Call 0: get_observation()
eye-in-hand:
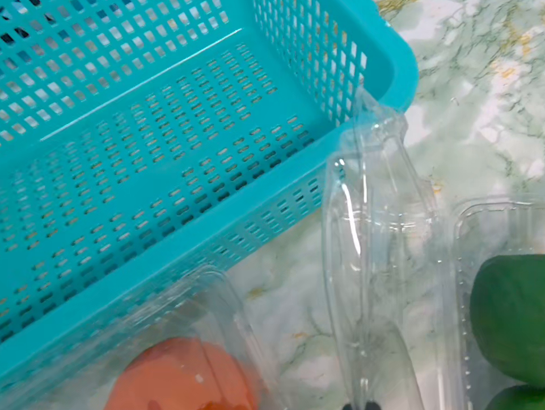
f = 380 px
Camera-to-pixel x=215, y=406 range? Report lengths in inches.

7.5 in

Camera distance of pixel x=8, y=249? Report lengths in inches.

13.5 in

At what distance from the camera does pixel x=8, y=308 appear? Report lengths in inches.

12.6 in

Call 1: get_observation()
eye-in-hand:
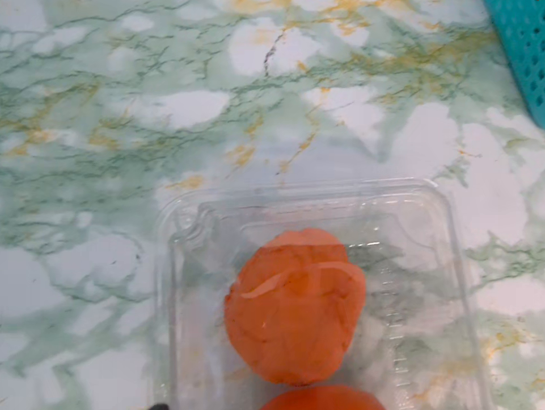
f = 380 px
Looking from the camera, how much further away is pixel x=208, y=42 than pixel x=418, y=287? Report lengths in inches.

2.0 in

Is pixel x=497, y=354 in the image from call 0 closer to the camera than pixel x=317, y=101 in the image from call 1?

yes

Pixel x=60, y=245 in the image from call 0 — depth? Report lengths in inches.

12.9 in

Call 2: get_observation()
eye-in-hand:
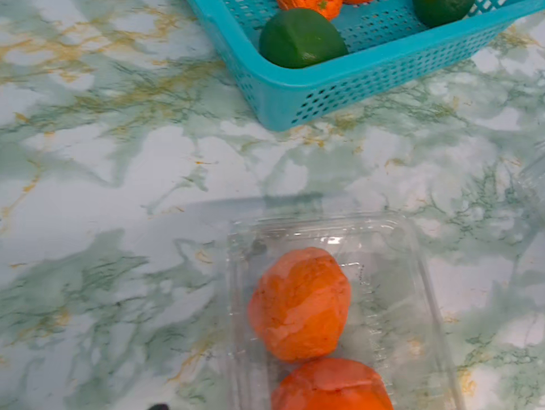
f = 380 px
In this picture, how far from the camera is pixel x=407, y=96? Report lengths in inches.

15.1 in

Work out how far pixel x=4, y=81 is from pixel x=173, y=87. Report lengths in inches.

4.4 in

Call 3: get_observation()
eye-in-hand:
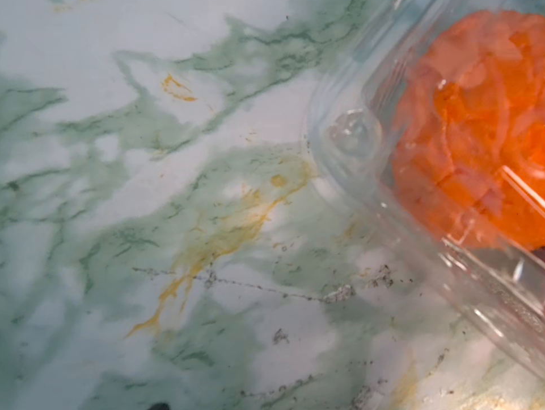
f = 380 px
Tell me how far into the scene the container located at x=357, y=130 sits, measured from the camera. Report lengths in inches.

5.7 in

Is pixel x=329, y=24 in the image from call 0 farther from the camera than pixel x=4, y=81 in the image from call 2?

no

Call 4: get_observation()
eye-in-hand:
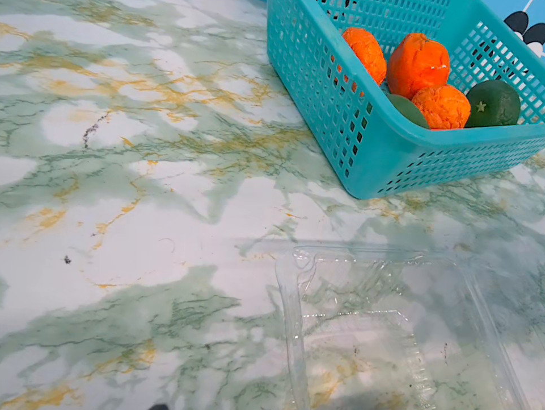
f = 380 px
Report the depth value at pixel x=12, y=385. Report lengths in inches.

7.5 in

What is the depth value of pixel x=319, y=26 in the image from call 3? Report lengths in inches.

5.9 in

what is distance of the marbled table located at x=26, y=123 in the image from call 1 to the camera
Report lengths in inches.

10.1 in

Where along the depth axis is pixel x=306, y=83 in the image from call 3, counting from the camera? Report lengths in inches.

5.8 in

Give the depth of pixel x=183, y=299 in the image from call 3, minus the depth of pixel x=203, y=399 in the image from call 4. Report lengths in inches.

-2.7 in

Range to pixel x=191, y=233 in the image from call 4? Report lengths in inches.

10.2 in

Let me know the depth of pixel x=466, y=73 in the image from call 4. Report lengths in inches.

19.8 in

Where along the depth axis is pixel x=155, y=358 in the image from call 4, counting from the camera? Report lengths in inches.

8.3 in

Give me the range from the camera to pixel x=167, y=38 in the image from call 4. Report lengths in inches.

14.5 in

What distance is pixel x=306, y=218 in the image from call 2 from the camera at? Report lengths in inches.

12.3 in

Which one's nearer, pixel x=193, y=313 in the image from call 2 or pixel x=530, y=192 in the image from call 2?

pixel x=193, y=313 in the image from call 2

